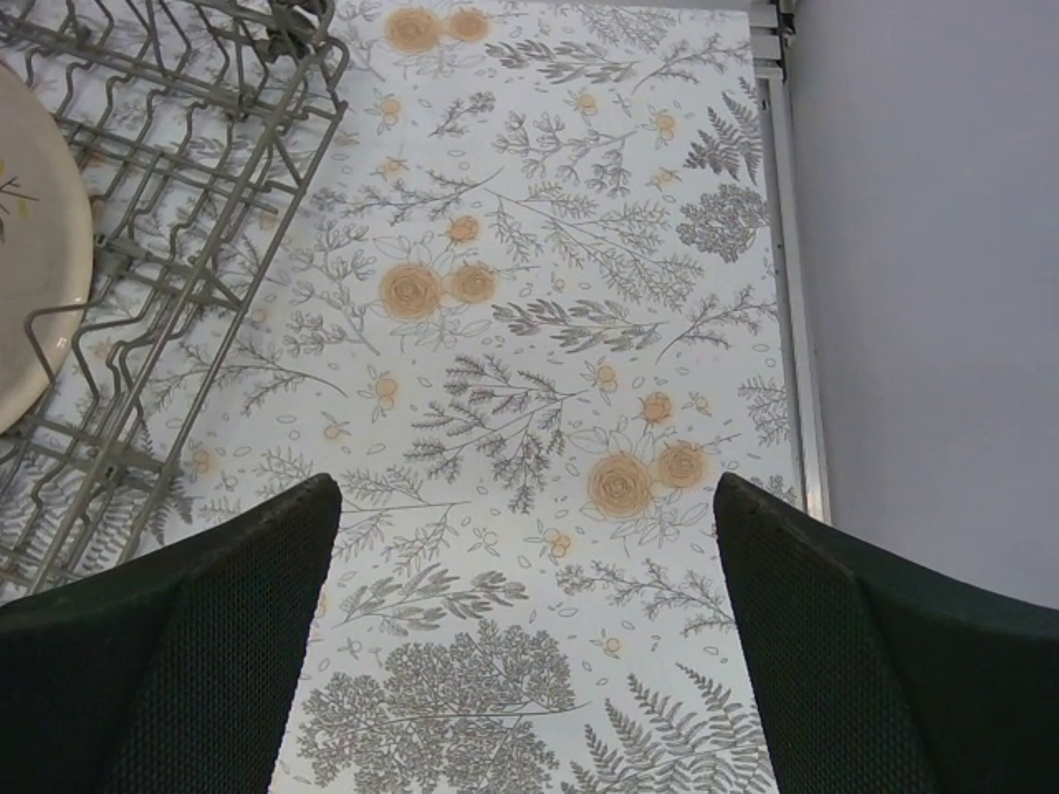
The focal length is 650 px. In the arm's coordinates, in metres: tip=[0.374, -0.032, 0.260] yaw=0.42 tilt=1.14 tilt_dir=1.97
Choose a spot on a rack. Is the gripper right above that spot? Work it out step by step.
Rack: at (196, 108)
Spot straight below the gripper: (503, 545)
Gap right in the picture ≈ -0.215 m
Gap up in the picture ≈ 0.288 m
Picture right, in the arm's axes = (cos(yaw), sin(yaw)) = (cos(0.42), sin(0.42)) = (0.913, 0.408)
Picture up, in the arm's axes = (-sin(yaw), cos(yaw)) = (-0.408, 0.913)
Move = gap right × picture right + gap up × picture up = -0.215 × (0.913, 0.408) + 0.288 × (-0.408, 0.913) = (-0.314, 0.175) m
New position = tip + move = (0.374, -0.032) + (-0.314, 0.175) = (0.060, 0.143) m
Distance to move = √((-0.314)² + 0.175²) = 0.359 m
Lined up (within 0.02 m)? 0.359 ≥ 0.02, so no
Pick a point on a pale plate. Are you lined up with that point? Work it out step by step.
Pale plate: at (45, 214)
Spot straight below the gripper: (503, 545)
Gap right in the picture ≈ -0.261 m
Gap up in the picture ≈ 0.176 m
Picture right, in the arm's axes = (cos(yaw), sin(yaw)) = (cos(0.42), sin(0.42)) = (0.913, 0.408)
Picture up, in the arm's axes = (-sin(yaw), cos(yaw)) = (-0.408, 0.913)
Move = gap right × picture right + gap up × picture up = -0.261 × (0.913, 0.408) + 0.176 × (-0.408, 0.913) = (-0.310, 0.054) m
New position = tip + move = (0.374, -0.032) + (-0.310, 0.054) = (0.064, 0.022) m
Distance to move = √((-0.310)² + 0.054²) = 0.315 m
Lined up (within 0.02 m)? 0.315 ≥ 0.02, so no
